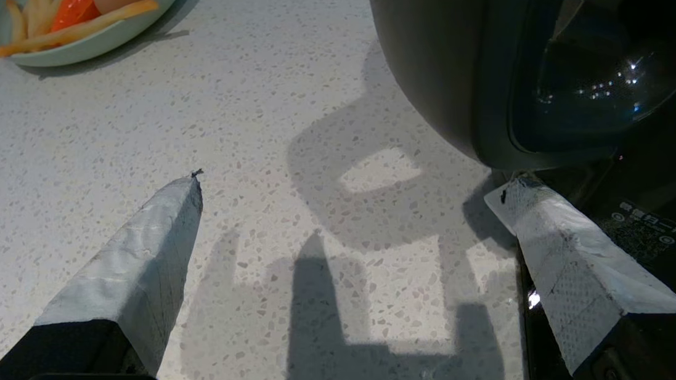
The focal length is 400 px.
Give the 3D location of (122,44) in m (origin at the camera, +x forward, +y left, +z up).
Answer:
(0.330, 0.179, 0.121)

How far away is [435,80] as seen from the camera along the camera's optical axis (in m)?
0.061

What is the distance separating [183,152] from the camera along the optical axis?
252 millimetres

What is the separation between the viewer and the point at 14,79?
0.331 metres

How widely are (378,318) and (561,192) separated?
9.0 cm

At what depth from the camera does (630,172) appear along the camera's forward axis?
0.114m

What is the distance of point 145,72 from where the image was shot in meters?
0.304

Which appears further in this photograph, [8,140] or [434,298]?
[8,140]

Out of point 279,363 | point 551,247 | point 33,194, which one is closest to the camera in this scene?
point 551,247

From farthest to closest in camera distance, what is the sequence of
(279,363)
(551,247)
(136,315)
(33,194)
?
1. (33,194)
2. (279,363)
3. (551,247)
4. (136,315)

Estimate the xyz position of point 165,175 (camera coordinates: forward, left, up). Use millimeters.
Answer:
(245, 107, 9)

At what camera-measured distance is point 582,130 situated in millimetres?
82

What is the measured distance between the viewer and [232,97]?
27.3 cm

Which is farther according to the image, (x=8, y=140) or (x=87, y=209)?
(x=8, y=140)

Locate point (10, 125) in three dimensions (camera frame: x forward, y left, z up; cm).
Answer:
(29.8, 25.2, 5.0)

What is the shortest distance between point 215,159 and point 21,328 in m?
0.140

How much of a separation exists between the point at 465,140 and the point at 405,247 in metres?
0.133

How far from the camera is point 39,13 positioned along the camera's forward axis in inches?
13.36

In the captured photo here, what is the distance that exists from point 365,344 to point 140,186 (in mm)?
167

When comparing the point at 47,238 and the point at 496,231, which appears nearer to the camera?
the point at 496,231

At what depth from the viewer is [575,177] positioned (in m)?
0.129

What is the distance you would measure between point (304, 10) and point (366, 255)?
20.9cm

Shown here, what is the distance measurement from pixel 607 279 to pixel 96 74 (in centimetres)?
35.6
